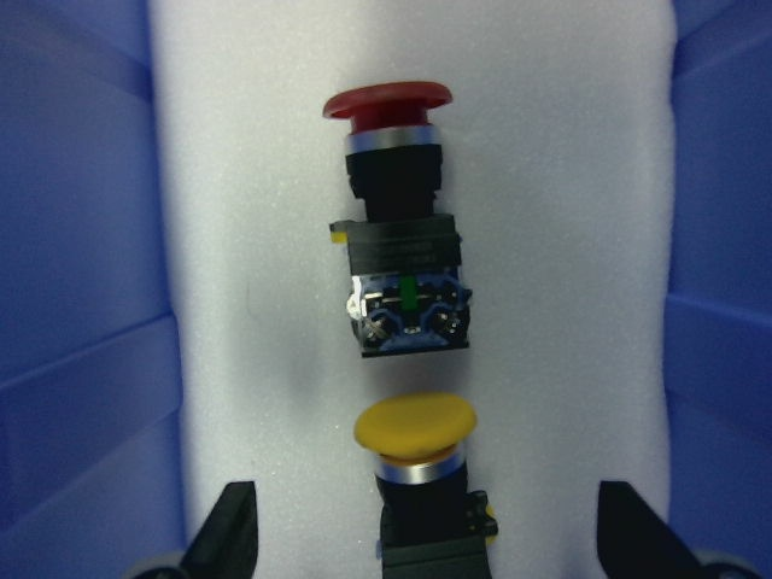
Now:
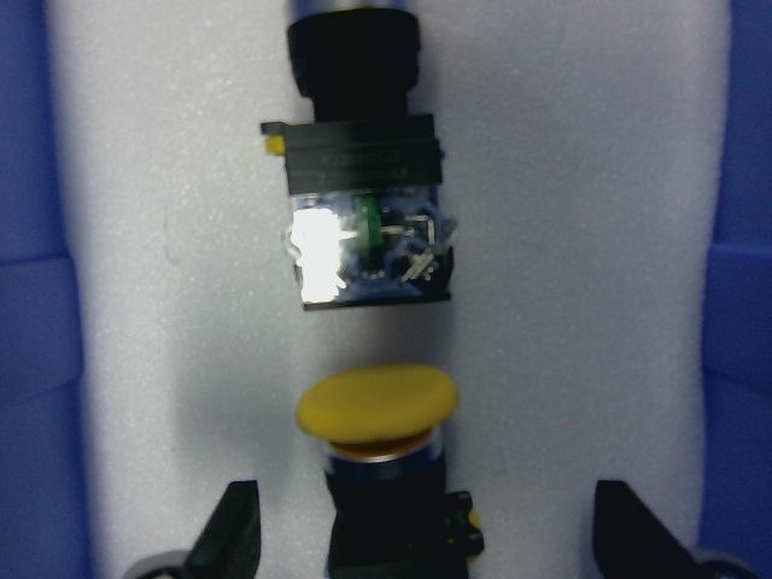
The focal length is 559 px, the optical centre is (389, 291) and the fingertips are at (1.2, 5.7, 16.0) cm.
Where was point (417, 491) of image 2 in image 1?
[446, 490]
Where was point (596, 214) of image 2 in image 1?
[577, 273]
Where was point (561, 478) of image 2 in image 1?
[557, 478]
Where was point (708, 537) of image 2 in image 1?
[675, 523]
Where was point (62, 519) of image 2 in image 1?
[166, 517]
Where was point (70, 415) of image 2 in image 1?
[172, 439]
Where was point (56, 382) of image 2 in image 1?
[161, 416]
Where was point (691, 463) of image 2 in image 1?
[659, 465]
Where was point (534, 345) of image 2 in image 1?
[533, 375]
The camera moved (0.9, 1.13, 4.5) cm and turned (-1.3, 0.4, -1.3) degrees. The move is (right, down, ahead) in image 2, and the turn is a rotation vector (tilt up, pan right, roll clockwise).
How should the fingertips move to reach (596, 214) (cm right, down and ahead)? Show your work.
Same point in image 1: (577, 273)
Lens distortion: small
Corrected for the turn = (577, 273) rotated by (1.3, -0.4, 1.3) degrees = (573, 265)
Parallax in y = 265 − 214 = 51 px
Pixels from centre = 265 − 291 = -26 px
Depth = (focal length × move down − pixels from centre × move ahead) ÷ parallax = (559 × 1.13 − (-26) × 4.5) ÷ 51 = (631.67 − (-117)) ÷ 51 = 748.67 ÷ 51 = 14.7 cm
Right of the camera = (x − centre x) × depth ÷ focal length = (596 − 389) × 14.7 ÷ 559 = 5.4 cm
Down from the camera = (y − centre y) × depth ÷ focal length = (214 − 291) × 14.7 ÷ 559 = -2.0 cm
Offset = (right, down, depth) − fingertips = (5.4, -2.0, 14.7) − (1.2, 5.7, 16.0) = (4.2, -7.7, -1.3) cm
Between the fingers? no
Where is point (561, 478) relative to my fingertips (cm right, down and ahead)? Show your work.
Same point in image 1: (557, 478)
Lens distortion: small
Corrected for the turn = (557, 478) rotated by (1.3, -0.4, 1.3) degrees = (547, 467)
Parallax in x = 547 − 561 = -14 px
Pixels from centre = 547 − 389 = 158 px
Depth = (focal length × move right − pixels from centre × move ahead) ÷ parallax = (559 × 0.9 − 158 × 4.5) ÷ (-14) = (503.1 − 711) ÷ (-14) = -207.9 ÷ (-14) = 14.8 cm
Right of the camera = (x − centre x) × depth ÷ focal length = (561 − 389) × 14.8 ÷ 559 = 4.6 cm
Down from the camera = (y − centre y) × depth ÷ focal length = (478 − 291) × 14.8 ÷ 559 = 5.0 cm
Offset = (right, down, depth) − fingertips = (4.6, 5.0, 14.8) − (1.2, 5.7, 16.0) = (3.4, -0.7, -1.2) cm
Between the fingers? maybe
